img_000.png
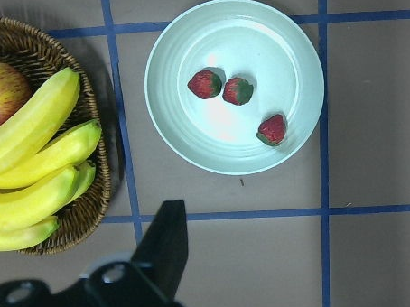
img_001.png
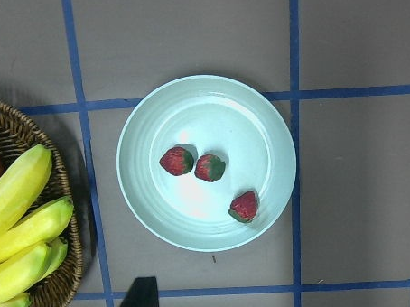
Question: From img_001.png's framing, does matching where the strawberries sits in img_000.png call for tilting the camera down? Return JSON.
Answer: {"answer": "yes"}

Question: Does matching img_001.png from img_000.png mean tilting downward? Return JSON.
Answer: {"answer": "no"}

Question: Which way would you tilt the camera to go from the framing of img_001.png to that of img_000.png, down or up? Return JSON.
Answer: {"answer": "down"}

